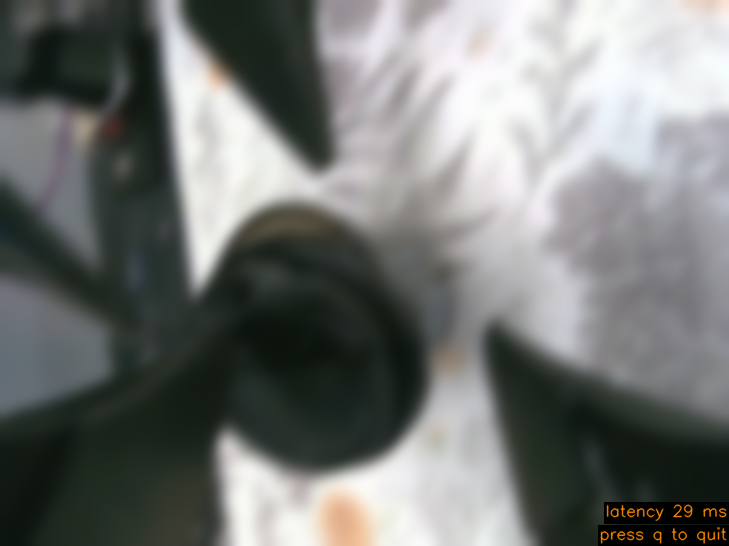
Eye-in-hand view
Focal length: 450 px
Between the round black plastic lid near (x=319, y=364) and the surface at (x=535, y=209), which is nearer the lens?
The round black plastic lid near (x=319, y=364).
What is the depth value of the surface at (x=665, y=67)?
0.177 metres.
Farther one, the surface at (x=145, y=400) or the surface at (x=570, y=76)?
The surface at (x=570, y=76).
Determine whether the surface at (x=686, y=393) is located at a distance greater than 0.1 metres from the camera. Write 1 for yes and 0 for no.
1
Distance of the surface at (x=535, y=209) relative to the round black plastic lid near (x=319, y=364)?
0.128 metres.
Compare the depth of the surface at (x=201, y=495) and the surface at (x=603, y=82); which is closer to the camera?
The surface at (x=201, y=495).
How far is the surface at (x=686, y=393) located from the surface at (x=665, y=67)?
0.130 metres.
